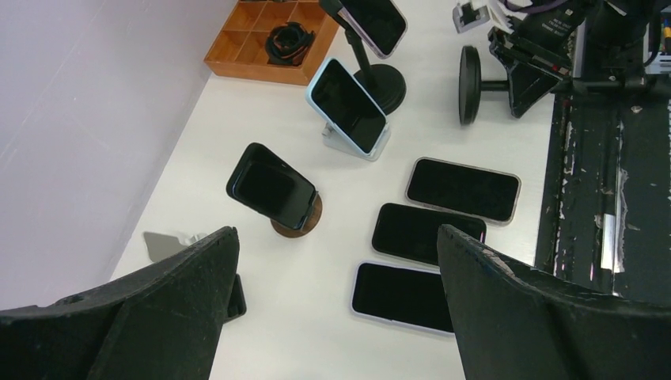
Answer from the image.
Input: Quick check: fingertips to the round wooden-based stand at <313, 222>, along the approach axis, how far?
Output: 23.0 cm
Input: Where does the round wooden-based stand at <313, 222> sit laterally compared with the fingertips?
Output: 4.0 cm left
